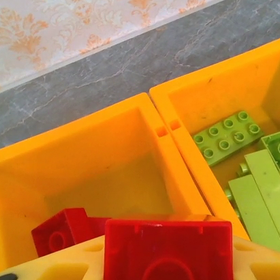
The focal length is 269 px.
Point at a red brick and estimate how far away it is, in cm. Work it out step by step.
Location: (168, 263)
Edge pixels: (104, 264), (232, 264)
Size in pixels = 232 − 104 = 128 px
True size ≈ 3.0 cm
Distance = focal length × true size / size in pixels = 269 × 3.0 / 128 = 6.3 cm
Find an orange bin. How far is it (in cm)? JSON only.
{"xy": [86, 147], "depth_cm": 18.8}
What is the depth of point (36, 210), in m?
0.20
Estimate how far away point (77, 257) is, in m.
0.07
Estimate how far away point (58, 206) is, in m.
0.23
